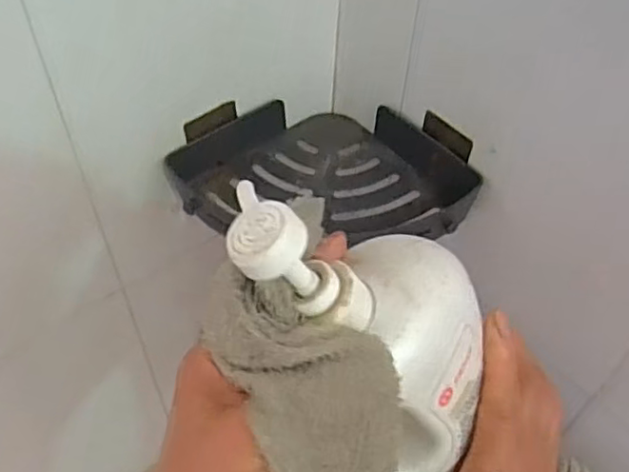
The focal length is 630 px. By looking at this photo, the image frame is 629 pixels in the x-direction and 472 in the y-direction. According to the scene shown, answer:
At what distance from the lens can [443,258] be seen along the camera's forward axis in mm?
285

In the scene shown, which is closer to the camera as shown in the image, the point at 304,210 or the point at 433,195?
the point at 304,210

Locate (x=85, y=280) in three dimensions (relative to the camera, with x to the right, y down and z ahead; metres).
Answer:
(-0.227, 0.044, 0.626)

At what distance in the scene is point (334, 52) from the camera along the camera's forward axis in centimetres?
67.0

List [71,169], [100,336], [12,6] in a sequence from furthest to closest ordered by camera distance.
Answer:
[100,336], [71,169], [12,6]

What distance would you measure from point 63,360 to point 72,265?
11.3 cm

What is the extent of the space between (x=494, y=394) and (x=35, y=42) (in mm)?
392

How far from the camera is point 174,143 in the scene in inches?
23.63

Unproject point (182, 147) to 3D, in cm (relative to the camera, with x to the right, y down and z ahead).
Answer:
(-12.7, -8.4, 60.8)

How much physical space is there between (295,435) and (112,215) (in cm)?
41.9

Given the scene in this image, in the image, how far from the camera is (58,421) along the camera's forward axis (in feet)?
2.239

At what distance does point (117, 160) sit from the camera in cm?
56.8

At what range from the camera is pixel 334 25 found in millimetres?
649

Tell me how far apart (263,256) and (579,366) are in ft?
1.678

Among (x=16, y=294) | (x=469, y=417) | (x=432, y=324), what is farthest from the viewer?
(x=16, y=294)

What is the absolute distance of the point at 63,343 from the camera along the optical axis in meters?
0.650

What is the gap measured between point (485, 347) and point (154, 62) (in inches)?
14.85

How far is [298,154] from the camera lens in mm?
672

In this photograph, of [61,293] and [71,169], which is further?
[61,293]

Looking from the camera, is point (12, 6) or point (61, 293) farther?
point (61, 293)

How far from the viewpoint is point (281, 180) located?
2.144ft

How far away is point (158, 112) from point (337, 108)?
222 millimetres

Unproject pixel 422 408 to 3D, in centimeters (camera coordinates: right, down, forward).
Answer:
(4.6, 7.4, 27.1)
